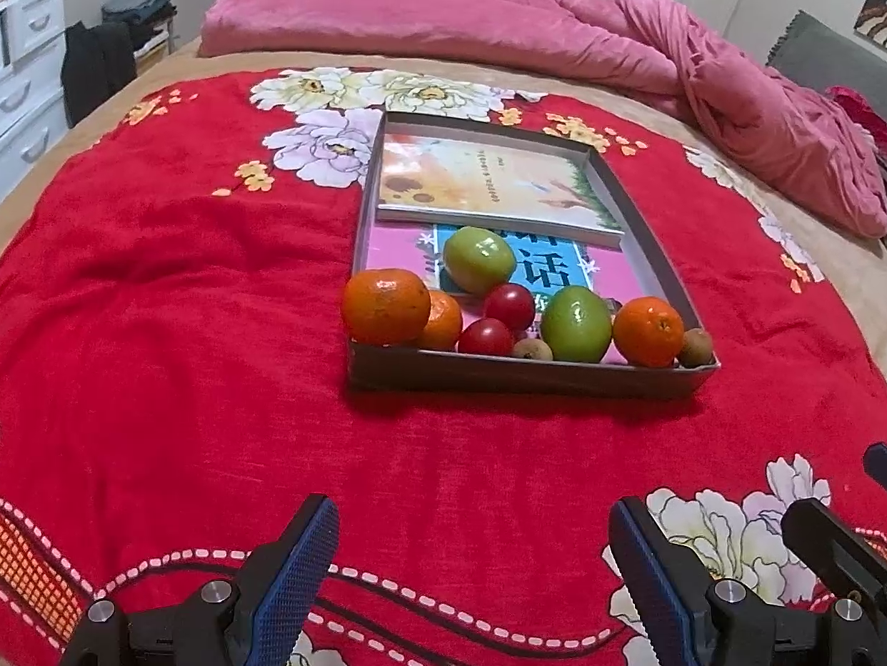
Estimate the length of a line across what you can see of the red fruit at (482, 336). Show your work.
True size ~ 2.8 cm
Opposite edges: (460, 336), (513, 336)
Size in pixels = 513 - 460 = 53 px
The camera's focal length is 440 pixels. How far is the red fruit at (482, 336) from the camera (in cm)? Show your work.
Depth = focal length * true size / size in pixels = 440 * 2.8 / 53 = 23.2 cm
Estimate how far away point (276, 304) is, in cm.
24.6
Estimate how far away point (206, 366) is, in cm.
20.7
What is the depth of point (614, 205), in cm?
37.8
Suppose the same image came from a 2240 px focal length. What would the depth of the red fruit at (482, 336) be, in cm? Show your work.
Depth = focal length * true size / size in pixels = 2240 * 2.8 / 53 = 118.3 cm
